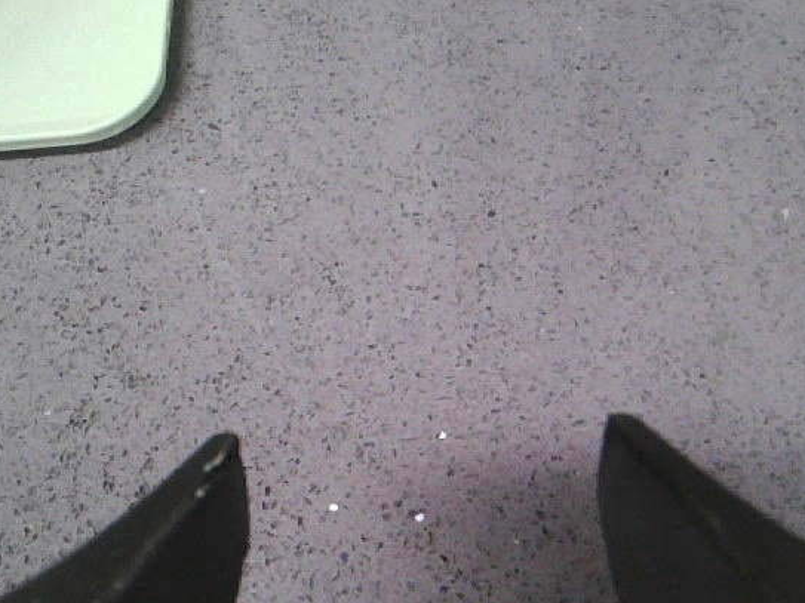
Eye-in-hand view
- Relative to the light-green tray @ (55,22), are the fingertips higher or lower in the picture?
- Lower.
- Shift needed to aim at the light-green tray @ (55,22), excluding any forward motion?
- 17.3 cm left, 6.2 cm up.
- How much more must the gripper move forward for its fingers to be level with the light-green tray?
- 26.6 cm.
